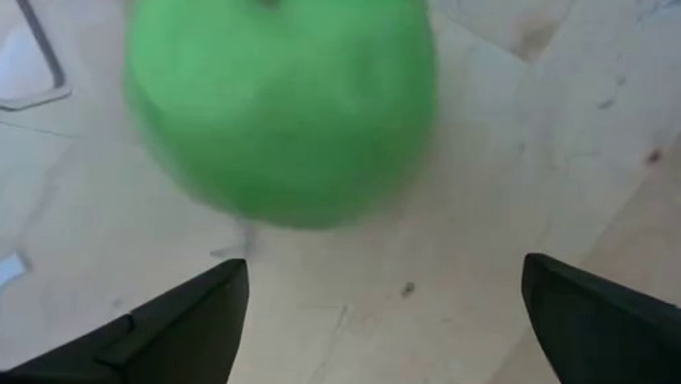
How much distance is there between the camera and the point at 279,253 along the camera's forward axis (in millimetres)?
153

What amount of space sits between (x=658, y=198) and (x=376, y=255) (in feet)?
0.28

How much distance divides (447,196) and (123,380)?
107mm

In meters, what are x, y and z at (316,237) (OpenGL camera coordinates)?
(-0.008, -0.016, -0.150)

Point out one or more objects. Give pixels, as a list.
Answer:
- apple (279,82)

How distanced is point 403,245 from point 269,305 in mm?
52

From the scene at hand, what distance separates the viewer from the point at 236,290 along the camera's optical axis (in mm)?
97

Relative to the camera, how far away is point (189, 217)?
15.9cm

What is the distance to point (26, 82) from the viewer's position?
18.0 cm

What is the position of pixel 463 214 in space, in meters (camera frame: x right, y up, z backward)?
(0.039, -0.007, -0.139)

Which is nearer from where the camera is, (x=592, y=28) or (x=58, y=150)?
(x=592, y=28)

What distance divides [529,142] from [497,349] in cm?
6.5

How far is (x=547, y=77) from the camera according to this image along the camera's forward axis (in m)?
0.14

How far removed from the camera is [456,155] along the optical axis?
0.460 ft

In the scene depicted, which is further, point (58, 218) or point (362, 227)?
point (58, 218)

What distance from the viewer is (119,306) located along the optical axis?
165 mm

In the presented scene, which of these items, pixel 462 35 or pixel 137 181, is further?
pixel 137 181

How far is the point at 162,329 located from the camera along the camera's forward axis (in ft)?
0.22
